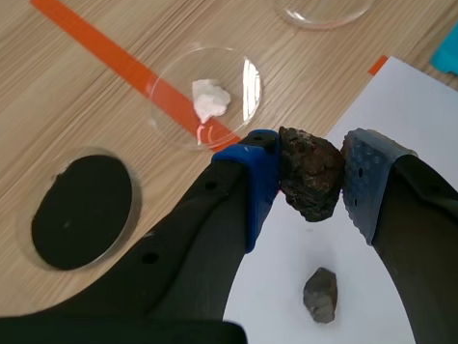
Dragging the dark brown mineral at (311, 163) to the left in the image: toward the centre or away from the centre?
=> toward the centre
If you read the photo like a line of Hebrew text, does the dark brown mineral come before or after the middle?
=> before
